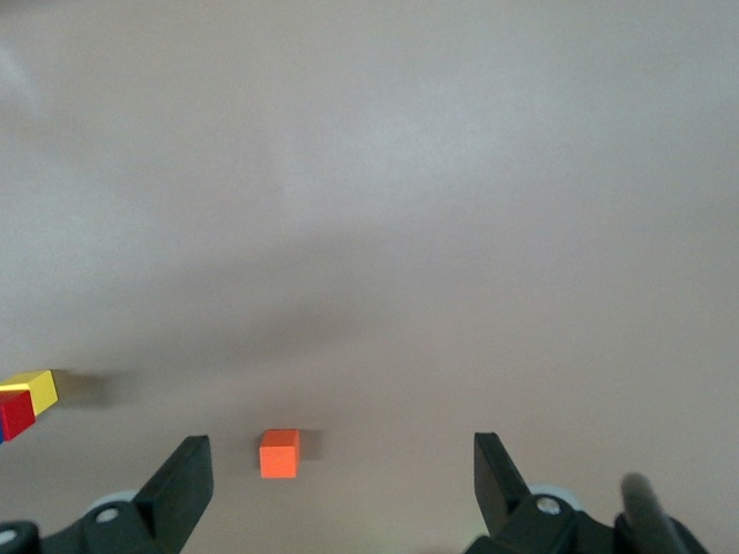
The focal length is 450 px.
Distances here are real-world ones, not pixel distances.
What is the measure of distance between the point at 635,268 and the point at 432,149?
344mm

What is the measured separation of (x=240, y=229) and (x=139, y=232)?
141mm

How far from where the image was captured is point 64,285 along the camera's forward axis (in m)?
0.62

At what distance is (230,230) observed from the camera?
61.8cm

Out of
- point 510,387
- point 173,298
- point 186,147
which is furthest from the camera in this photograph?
point 510,387

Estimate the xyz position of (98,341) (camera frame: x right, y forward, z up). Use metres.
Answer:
(-0.396, 0.642, -0.090)

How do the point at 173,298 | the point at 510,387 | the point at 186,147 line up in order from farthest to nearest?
1. the point at 510,387
2. the point at 173,298
3. the point at 186,147

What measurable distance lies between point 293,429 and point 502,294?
0.37 m

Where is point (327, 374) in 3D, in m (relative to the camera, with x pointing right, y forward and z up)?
(-0.067, 0.663, -0.142)

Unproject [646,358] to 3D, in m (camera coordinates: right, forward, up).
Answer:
(0.415, 0.672, -0.121)

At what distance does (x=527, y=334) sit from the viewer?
0.66 meters

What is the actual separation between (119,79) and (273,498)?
2.107 feet

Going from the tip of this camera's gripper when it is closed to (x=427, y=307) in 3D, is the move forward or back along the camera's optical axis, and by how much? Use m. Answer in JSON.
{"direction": "forward", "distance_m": 0.484}

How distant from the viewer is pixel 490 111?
59.7 centimetres

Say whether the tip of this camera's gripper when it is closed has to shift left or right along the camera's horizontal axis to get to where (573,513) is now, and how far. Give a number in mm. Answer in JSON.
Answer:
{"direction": "right", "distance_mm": 57}

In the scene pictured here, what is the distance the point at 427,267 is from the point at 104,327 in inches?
18.60

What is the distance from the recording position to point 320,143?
59.9 cm

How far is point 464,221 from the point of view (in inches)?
24.60

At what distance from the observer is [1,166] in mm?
591

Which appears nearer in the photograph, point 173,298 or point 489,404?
point 173,298

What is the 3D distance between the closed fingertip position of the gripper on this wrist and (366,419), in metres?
0.54

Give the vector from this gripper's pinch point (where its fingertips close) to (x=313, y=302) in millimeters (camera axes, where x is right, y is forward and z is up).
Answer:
(-73, 478, 25)

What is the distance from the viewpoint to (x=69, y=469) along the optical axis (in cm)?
68.0

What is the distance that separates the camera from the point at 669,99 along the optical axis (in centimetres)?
60.0

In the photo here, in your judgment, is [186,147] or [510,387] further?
[510,387]

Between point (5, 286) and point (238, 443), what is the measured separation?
0.40 m
